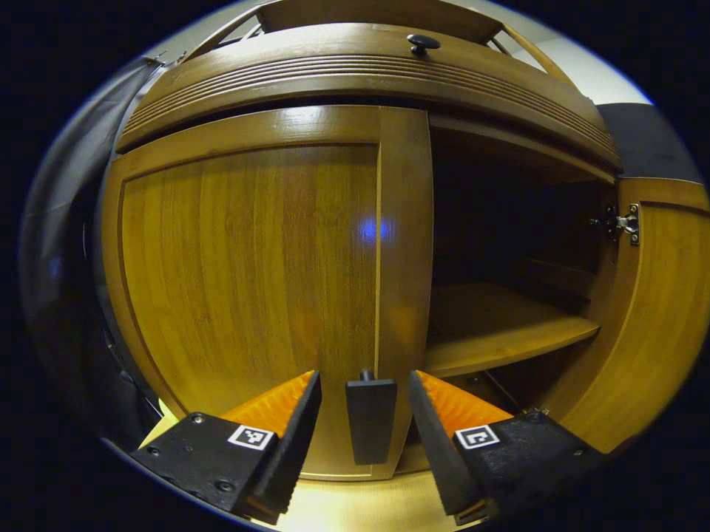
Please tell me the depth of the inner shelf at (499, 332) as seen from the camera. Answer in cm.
Approx. 21.0 cm
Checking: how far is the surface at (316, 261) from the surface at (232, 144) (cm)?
Approx. 9.9 cm
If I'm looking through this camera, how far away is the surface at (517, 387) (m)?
Approx. 0.324 m
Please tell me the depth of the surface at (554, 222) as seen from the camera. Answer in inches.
Approx. 10.3 in
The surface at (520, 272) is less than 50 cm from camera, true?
Yes
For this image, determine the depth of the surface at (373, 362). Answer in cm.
Approx. 15.1 cm
